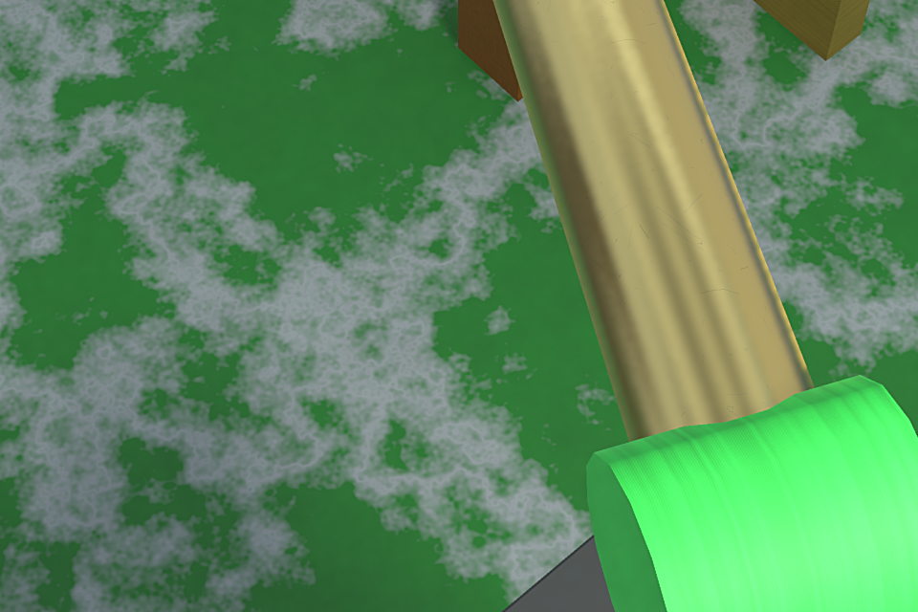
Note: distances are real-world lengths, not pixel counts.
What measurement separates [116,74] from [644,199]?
70.77 inches

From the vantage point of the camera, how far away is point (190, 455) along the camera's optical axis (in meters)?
2.122

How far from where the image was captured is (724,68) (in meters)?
2.356

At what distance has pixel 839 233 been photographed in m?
2.251

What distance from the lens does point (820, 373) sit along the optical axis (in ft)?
7.115

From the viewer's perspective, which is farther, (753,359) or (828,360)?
(828,360)

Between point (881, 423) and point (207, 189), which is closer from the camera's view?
point (881, 423)

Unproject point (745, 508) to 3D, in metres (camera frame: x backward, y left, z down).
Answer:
(-0.538, -0.072, 0.051)

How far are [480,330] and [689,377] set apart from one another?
161.6 centimetres

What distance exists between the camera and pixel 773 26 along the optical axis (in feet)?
7.824

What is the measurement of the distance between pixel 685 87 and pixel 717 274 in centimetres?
8.4

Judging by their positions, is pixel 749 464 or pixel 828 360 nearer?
pixel 749 464

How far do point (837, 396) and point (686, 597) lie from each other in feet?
0.235

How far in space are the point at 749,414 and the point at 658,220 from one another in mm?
74

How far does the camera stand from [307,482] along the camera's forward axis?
6.915 ft

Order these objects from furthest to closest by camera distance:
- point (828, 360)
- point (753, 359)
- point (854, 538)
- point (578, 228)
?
1. point (828, 360)
2. point (578, 228)
3. point (753, 359)
4. point (854, 538)

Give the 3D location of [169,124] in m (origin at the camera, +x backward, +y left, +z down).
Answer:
(-2.318, 0.312, -0.196)

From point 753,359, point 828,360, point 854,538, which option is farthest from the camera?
point 828,360

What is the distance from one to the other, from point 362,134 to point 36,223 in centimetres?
35.8

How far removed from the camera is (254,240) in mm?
2245

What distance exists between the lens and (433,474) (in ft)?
6.929

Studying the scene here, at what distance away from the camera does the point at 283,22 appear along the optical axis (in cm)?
238.6

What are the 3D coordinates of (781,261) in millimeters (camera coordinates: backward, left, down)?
(-2234, -336, -46)
